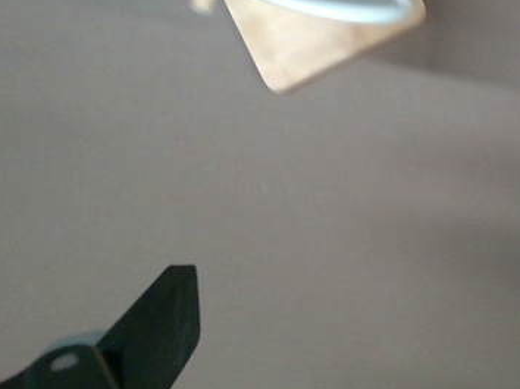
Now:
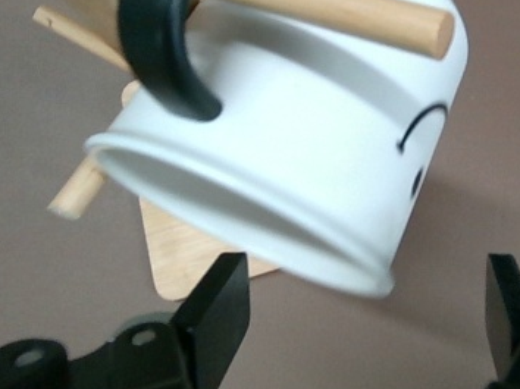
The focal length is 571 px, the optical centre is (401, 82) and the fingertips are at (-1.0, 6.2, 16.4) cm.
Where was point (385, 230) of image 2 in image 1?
out of view
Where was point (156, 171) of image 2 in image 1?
out of view
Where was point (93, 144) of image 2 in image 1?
out of view
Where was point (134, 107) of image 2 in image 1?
out of view
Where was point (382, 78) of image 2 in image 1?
out of view
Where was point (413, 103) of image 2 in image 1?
out of view
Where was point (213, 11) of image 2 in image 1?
out of view
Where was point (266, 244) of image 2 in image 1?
[327, 7]
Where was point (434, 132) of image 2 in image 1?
out of view
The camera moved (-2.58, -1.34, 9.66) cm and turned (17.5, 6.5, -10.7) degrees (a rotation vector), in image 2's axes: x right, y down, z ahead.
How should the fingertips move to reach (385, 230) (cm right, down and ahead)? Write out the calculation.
Match in image 1: out of view, so can't triangulate
Depth by eye ≈ 14.8 cm
Right of the camera = (x - centre x) × depth / focal length = (385 - 401) × 14.8 / 571 = -0.4 cm
Down from the camera = (y - centre y) × depth / focal length = (230 - 82) × 14.8 / 571 = 3.8 cm
Offset = (right, down, depth) - fingertips = (-0.4, 3.8, 14.8) - (-1.0, 6.2, 16.4) = (0.6, -2.4, -1.6) cm
Between the fingers? no
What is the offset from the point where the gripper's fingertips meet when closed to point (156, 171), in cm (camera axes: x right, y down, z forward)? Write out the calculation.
Match in image 1: out of view, so can't triangulate
Depth by eye ≈ 16.9 cm
Right of the camera = (x - centre x) × depth / focal length = (156 - 401) × 16.9 / 571 = -7.3 cm
Down from the camera = (y - centre y) × depth / focal length = (171 - 82) × 16.9 / 571 = 2.6 cm
Offset = (right, down, depth) - fingertips = (-7.3, 2.6, 16.9) - (-1.0, 6.2, 16.4) = (-6.3, -3.6, 0.5) cm
Between the fingers? no
